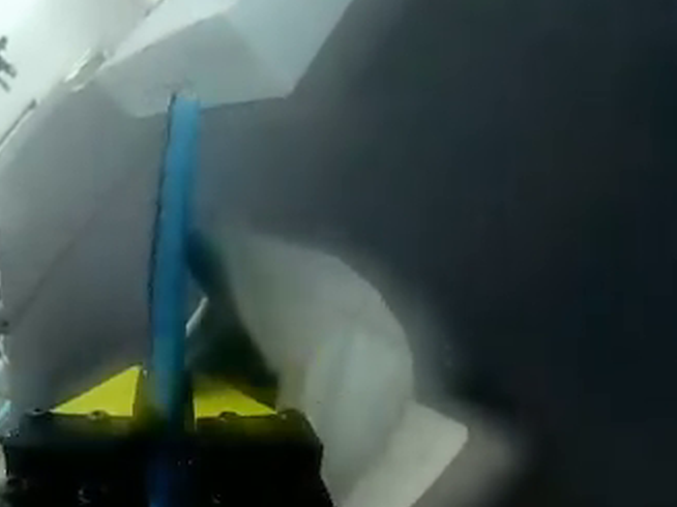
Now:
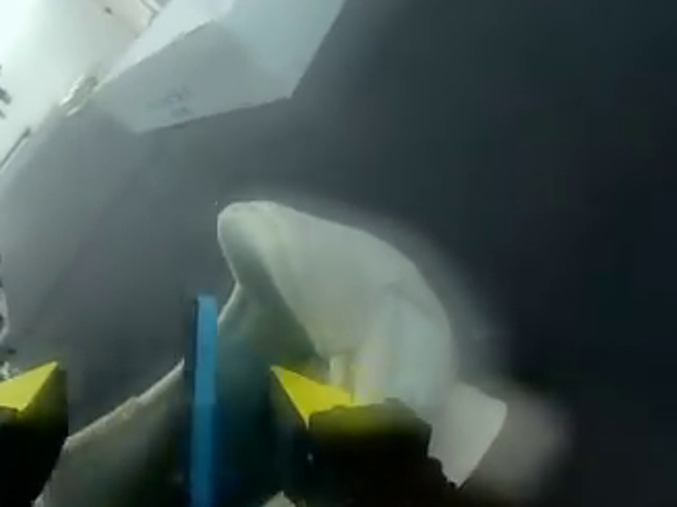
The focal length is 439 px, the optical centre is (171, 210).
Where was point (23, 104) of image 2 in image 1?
[29, 78]
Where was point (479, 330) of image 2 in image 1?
[448, 348]
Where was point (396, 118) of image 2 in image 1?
[390, 126]
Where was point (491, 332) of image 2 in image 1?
[460, 351]
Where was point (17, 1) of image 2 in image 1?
out of view
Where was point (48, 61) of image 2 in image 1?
[56, 34]
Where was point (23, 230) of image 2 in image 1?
[23, 206]
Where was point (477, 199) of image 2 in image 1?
[460, 217]
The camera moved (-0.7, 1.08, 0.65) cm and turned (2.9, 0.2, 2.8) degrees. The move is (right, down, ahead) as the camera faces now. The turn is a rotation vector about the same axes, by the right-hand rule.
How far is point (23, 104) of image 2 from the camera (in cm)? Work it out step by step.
Same point in image 1: (29, 78)
Lens distortion: too large to triangulate
Depth by eye ≈ 428.9 cm
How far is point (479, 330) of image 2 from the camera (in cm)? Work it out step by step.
Same point in image 1: (448, 348)
Lens distortion: too large to triangulate
Depth by eye ≈ 14.2 cm
